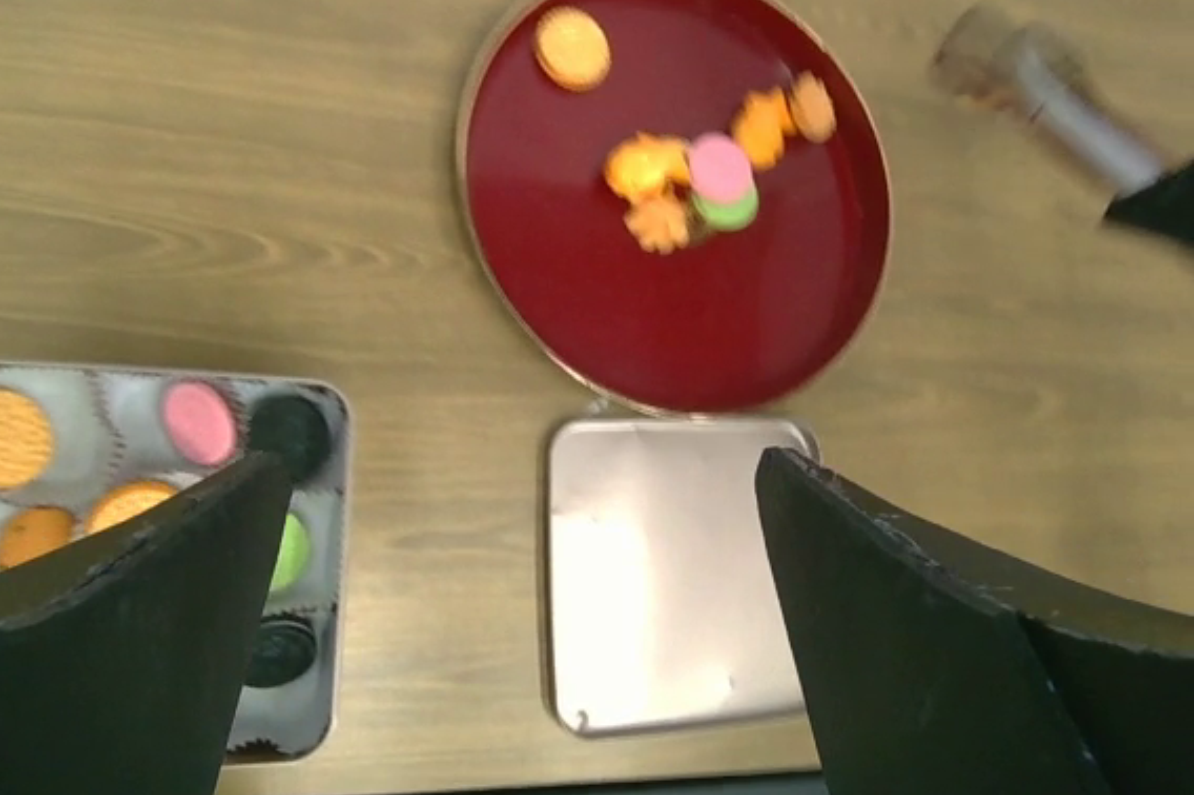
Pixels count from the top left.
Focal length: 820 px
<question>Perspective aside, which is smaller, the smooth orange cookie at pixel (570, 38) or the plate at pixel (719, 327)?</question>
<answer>the smooth orange cookie</answer>
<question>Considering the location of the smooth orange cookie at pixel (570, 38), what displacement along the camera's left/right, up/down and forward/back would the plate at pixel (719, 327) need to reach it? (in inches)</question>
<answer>3.8 inches to the left, then 7.2 inches up, then 0.5 inches back</answer>
